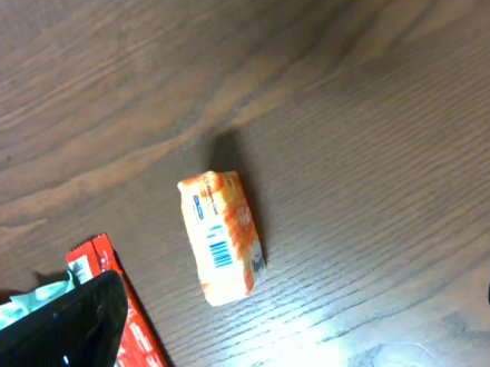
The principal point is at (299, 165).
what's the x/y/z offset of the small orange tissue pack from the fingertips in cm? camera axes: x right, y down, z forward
(-4.3, 0.3, 10.9)
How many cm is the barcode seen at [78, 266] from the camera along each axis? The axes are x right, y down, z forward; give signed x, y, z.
(-16.2, 7.4, 26.3)
